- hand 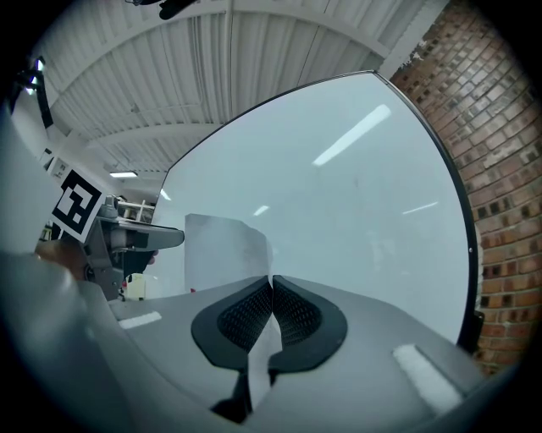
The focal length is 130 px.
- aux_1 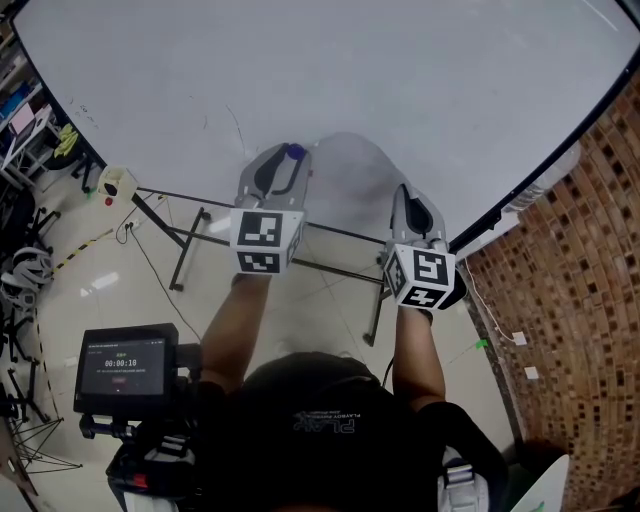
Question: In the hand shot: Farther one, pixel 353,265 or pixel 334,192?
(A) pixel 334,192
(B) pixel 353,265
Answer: (A)

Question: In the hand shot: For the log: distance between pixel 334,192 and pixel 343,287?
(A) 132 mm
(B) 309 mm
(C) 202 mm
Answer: (A)

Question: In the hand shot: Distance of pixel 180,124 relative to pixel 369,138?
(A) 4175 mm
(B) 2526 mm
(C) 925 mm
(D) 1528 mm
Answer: (B)

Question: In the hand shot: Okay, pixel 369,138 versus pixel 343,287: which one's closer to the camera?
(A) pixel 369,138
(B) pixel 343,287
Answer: (B)

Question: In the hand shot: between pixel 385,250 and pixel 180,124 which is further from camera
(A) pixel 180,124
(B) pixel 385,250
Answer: (A)

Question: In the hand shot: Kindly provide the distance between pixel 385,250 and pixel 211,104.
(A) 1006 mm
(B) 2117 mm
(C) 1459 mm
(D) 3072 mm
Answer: (B)

